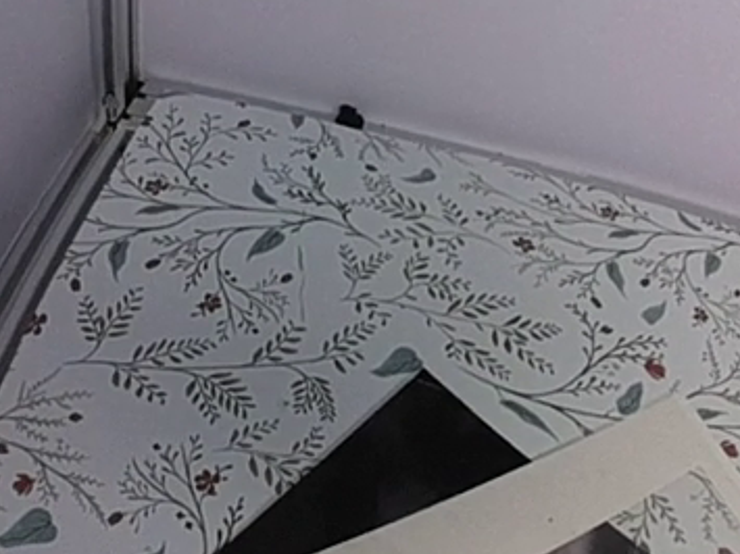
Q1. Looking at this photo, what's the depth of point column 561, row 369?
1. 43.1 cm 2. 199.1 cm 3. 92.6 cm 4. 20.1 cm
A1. 1

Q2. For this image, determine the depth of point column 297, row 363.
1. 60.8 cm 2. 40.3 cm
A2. 2

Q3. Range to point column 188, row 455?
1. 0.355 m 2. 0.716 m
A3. 1

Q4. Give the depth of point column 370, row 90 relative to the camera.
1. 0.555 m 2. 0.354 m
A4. 1

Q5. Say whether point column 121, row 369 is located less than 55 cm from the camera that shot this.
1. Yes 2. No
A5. 1

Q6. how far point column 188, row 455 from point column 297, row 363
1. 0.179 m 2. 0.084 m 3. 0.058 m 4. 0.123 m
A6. 2

